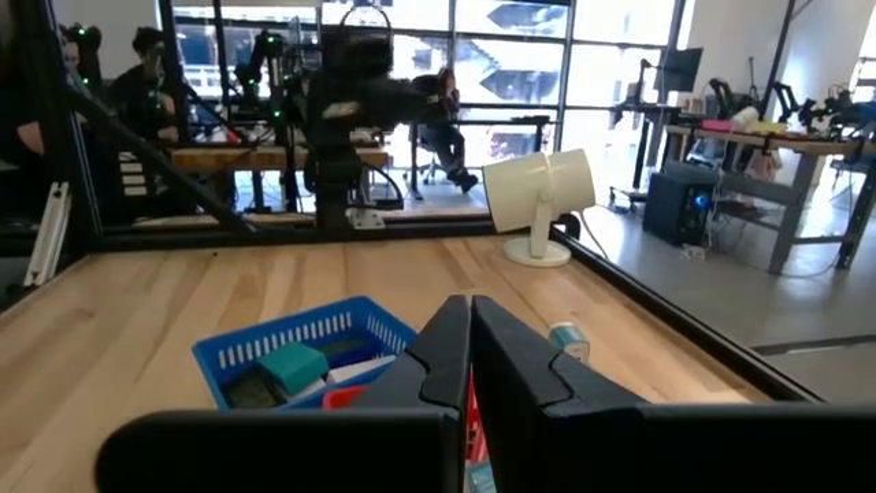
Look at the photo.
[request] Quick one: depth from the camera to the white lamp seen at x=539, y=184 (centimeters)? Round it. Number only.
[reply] 63
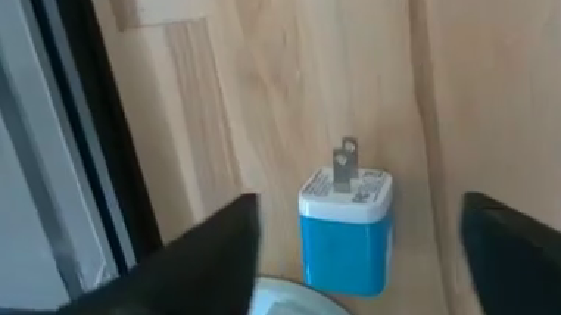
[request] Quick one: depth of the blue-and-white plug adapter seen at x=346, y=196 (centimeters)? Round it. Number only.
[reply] 17
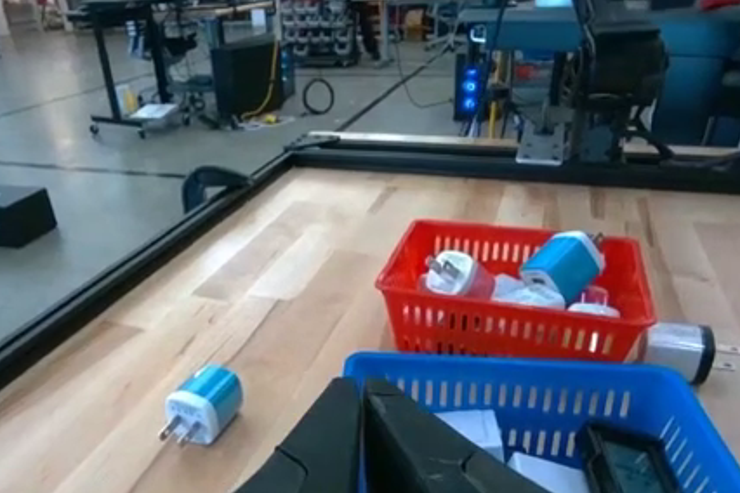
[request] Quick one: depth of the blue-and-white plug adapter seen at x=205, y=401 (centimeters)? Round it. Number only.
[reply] 30
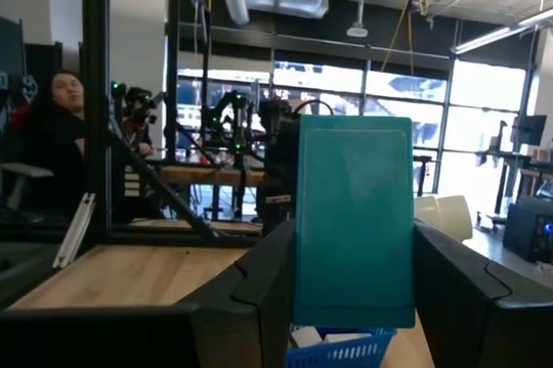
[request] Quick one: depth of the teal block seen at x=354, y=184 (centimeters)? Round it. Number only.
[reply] 10
